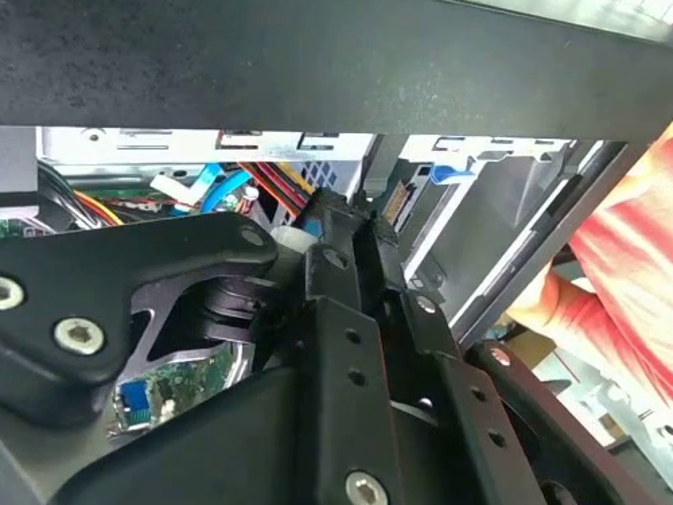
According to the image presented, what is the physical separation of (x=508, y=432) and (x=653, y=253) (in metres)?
0.707

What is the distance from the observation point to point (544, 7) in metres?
0.150

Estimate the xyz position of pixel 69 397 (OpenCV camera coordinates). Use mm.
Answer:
(-35, 19, 67)

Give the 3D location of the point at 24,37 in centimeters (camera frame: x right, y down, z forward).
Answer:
(-5.2, -3.6, 8.6)

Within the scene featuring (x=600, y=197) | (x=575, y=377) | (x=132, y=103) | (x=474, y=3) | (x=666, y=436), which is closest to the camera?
(x=132, y=103)

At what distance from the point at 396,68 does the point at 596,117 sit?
9.4 centimetres

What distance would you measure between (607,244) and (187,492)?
79.1 cm

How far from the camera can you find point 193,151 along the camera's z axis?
0.125m

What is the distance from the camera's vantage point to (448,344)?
120 millimetres

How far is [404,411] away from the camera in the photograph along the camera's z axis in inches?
3.79

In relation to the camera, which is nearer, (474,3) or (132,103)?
(132,103)

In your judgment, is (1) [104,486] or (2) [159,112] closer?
(1) [104,486]

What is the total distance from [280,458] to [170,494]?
0.055ft

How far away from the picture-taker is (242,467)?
0.228ft

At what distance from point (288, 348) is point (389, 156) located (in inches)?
3.09

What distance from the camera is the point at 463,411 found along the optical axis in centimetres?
9.2

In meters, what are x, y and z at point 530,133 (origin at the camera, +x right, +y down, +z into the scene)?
(0.062, -0.038, 0.174)

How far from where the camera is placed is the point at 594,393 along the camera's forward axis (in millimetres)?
2302

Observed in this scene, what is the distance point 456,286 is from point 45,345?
0.829 ft

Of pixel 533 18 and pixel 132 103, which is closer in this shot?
pixel 132 103

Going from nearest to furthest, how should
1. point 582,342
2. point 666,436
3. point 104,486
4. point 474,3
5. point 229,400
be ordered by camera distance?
point 104,486, point 229,400, point 474,3, point 582,342, point 666,436

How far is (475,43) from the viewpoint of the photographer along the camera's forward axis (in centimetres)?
13.5

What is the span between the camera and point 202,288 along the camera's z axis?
4.30 inches
